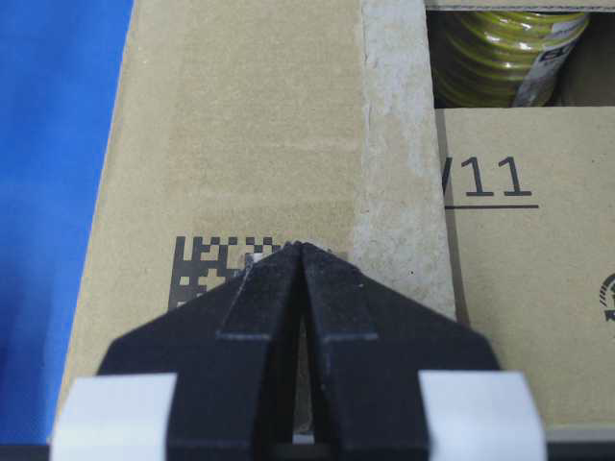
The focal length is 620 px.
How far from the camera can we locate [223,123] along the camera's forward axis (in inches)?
7.66

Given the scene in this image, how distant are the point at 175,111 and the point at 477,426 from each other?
14.9cm

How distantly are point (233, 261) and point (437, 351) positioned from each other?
9.2cm

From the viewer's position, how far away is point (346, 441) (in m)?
0.076

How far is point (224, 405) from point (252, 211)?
0.104 meters

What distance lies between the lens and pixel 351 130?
0.194 metres

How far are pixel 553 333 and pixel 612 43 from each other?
18.7 cm

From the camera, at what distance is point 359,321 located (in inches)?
4.13

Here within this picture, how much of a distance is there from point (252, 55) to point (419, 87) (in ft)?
0.183

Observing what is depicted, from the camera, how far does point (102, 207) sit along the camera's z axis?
0.183 meters

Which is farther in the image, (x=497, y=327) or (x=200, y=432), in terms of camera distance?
(x=497, y=327)

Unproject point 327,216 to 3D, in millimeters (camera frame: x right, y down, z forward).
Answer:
(7, -7, 181)

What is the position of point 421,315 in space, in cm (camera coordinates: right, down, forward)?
(2.0, 1.3, 10.6)

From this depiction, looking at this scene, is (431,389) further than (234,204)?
No

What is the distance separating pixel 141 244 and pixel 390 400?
0.114 metres

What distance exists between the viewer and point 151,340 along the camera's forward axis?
0.317ft

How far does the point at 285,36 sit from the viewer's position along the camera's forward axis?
21.0cm

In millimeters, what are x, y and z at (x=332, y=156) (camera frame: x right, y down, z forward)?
(9, -25, 190)

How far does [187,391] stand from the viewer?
82 millimetres

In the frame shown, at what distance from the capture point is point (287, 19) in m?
0.213
